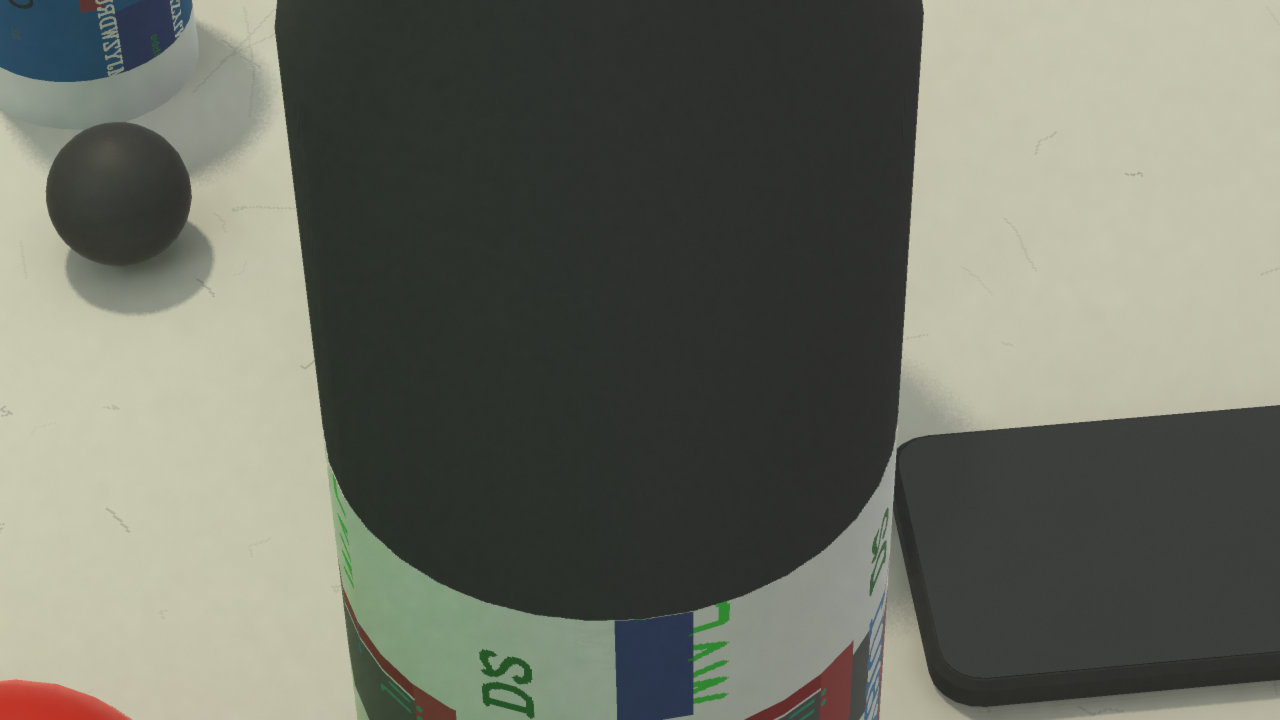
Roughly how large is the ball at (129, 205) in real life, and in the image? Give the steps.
Real span ≈ 3.2 cm
Opposite edges: (67, 143), (169, 245)
Apparent span = √((169 - 67)² + (245 - 143)²) = 144 px
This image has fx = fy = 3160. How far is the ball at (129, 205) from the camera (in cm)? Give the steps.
Depth = focal length × real span / apparent span = 3160 × 3.2 / 144 = 70.2 cm
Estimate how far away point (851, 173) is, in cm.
41.3
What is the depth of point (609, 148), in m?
0.40
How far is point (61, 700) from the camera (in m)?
0.56
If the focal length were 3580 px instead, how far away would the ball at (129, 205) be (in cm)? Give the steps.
Depth = focal length × real span / apparent span = 3580 × 3.2 / 144 = 79.6 cm
